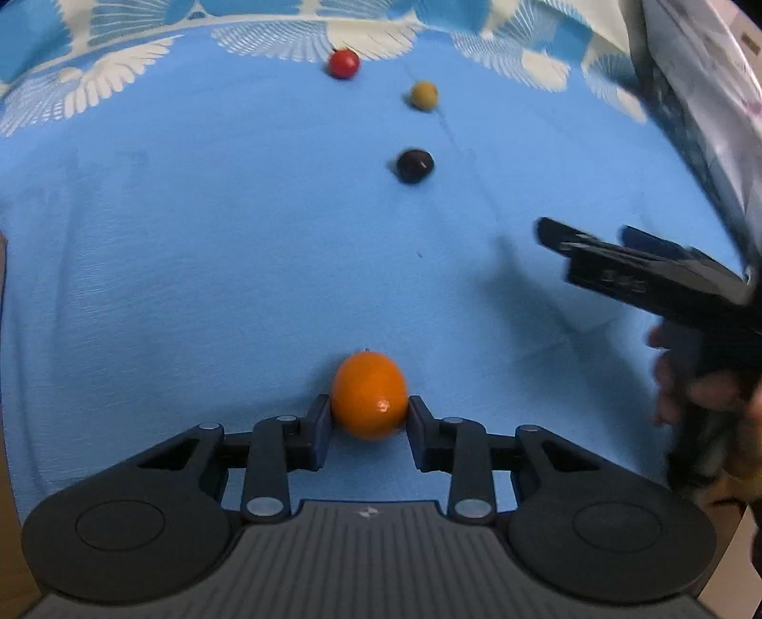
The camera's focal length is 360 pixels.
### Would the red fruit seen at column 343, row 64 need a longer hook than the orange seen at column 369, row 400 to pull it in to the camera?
yes

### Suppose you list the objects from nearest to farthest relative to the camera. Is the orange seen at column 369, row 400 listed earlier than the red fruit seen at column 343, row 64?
yes

